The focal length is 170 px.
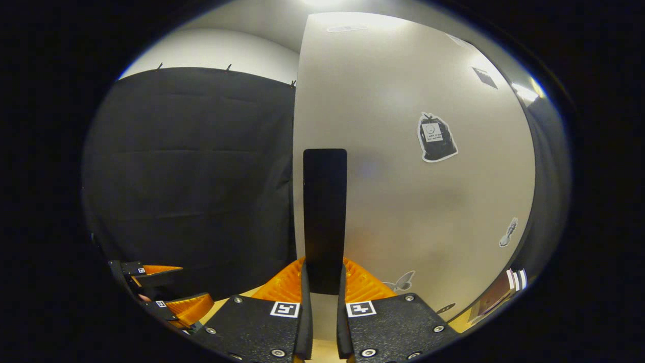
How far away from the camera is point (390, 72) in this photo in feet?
0.446

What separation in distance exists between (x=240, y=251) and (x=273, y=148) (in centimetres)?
51.2

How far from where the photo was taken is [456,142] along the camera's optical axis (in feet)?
0.397

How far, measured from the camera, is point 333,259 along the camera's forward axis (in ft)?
0.399

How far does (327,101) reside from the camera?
0.163m

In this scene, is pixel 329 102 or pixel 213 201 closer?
pixel 329 102

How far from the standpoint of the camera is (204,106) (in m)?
0.419

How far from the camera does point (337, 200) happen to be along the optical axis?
117mm

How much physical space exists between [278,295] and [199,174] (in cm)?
53.9

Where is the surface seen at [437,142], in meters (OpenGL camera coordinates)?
(0.115, 0.046, -0.128)

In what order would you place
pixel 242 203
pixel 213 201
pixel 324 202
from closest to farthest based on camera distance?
pixel 324 202 → pixel 213 201 → pixel 242 203

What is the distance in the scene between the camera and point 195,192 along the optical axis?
0.410m

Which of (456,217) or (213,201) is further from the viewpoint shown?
(213,201)

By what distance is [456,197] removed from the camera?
123mm

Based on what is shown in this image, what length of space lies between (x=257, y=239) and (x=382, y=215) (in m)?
0.603

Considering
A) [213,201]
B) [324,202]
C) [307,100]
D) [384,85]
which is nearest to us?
[324,202]

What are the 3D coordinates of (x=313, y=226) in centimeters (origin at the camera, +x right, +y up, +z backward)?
(-0.7, -4.0, -12.3)

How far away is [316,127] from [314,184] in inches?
3.26

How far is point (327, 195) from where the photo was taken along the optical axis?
11.8cm

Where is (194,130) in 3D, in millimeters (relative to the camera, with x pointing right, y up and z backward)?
(-440, 202, -403)

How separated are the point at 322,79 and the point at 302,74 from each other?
34 millimetres

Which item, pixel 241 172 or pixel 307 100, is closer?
pixel 307 100

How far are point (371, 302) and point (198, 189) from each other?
0.572m
